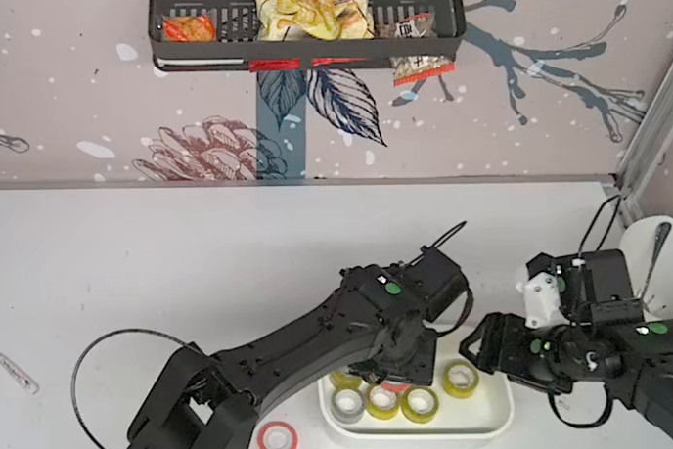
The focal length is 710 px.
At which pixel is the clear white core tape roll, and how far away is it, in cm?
(348, 405), 95.2 cm
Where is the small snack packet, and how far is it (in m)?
(403, 70), 0.913 m
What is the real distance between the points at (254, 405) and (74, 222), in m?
0.713
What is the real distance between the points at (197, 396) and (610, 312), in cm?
39.1
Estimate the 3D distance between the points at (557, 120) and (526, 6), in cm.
24.1
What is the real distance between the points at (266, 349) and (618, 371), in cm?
30.3
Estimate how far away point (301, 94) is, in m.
1.161
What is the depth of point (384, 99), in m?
1.173
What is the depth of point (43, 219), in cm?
121.0
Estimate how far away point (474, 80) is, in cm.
115.1
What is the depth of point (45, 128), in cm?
118.9
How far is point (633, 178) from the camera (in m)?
1.228
